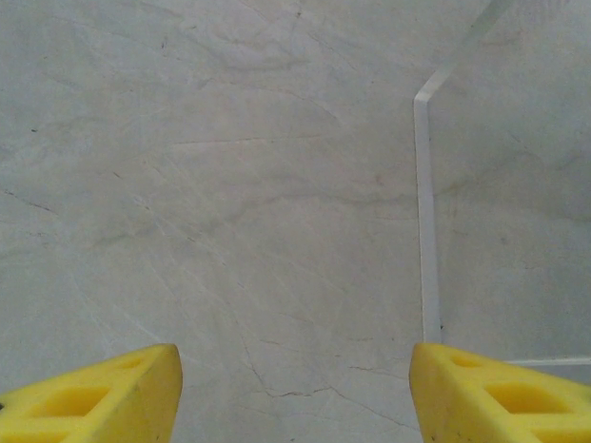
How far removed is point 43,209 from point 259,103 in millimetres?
151

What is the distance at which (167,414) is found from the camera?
0.276ft

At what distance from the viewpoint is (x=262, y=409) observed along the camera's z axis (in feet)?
0.638

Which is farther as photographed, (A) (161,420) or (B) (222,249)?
(B) (222,249)

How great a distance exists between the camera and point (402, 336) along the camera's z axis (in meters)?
0.228

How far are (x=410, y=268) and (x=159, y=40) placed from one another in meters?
0.236

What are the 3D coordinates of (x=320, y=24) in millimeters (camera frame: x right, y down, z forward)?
(21, -164, 309)

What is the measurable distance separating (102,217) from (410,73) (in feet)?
0.859

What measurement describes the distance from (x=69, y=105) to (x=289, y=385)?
0.213m

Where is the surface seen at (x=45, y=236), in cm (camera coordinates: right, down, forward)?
(-13.5, 0.8, 19.9)

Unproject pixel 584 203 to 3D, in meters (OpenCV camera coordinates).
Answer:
(0.240, -0.015, 0.309)

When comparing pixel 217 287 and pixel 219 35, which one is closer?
pixel 217 287

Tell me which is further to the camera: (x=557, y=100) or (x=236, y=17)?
(x=557, y=100)

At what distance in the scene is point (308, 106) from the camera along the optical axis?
0.901 feet

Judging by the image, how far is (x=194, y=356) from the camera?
0.196m

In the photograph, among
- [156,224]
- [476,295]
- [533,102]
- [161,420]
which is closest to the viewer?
[161,420]

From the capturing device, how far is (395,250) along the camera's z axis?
24.9cm

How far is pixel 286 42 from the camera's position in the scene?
29.3 cm

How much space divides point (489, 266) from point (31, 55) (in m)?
0.336

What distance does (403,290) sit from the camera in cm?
23.9

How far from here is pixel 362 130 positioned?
0.915ft

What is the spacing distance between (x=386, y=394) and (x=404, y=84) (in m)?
0.236

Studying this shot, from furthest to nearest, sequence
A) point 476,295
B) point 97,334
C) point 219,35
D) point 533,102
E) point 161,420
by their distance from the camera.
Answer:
point 533,102
point 219,35
point 476,295
point 97,334
point 161,420
